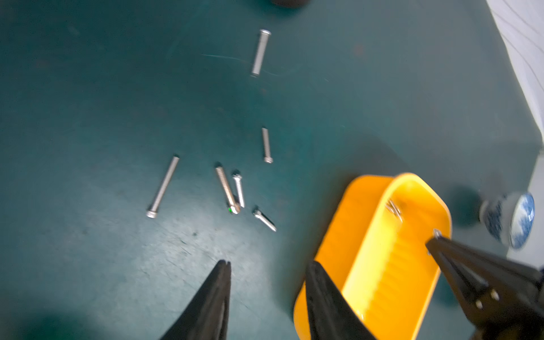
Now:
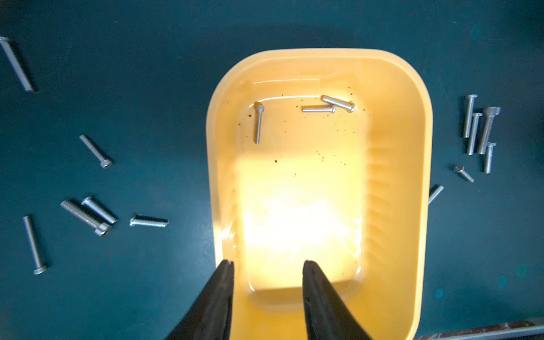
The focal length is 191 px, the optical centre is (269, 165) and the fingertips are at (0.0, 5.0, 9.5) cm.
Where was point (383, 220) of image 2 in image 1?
[390, 292]
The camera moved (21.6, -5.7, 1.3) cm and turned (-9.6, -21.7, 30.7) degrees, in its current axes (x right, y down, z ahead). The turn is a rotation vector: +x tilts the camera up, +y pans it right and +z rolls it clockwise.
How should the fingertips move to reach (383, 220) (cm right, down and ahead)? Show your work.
In image 1: (390, 292)
Lens distortion: small
Corrected for the turn = (390, 292) rotated by (9.6, 21.7, -30.7) degrees = (583, 170)
Disparity in x = 583 - 383 = 200 px
Pixels from centre = 583 - 269 = 314 px
Depth = (focal length × move right - pixels from centre × move ahead) / disparity = (191 × 21.6 - 314 × 1.3) / 200 = (4125.6 - 408.2) / 200 = 3717.4 / 200 = 18.6 cm
Right of the camera ≈ 11.1 cm
Down from the camera ≈ 5.1 cm
Offset = (right, down, depth) - fingertips = (11.1, 5.1, 18.6) - (0.0, 5.0, 9.5) = (11.1, 0.1, 9.1) cm
Between the fingers? no
